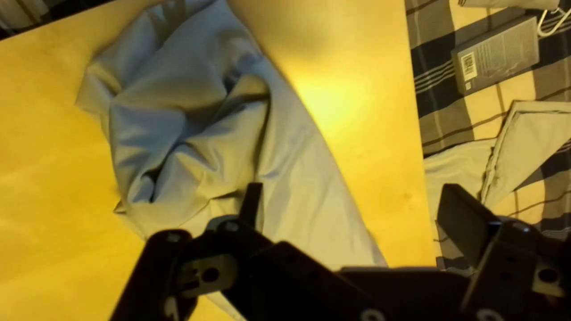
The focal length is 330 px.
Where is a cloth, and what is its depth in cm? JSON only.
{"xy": [200, 98], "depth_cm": 26.1}
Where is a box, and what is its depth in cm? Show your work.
Location: (497, 55)
Edges: (455, 72), (538, 38)
Size in pixels = √((538 - 455)² + (72 - 38)²) = 90 px
Real size ≈ 18.4 cm
Depth = focal length · real size / size in pixels = 330 · 18.4 / 90 = 67.5 cm
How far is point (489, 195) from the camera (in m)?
0.88
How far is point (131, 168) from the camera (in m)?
0.26
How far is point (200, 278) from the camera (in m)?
0.11
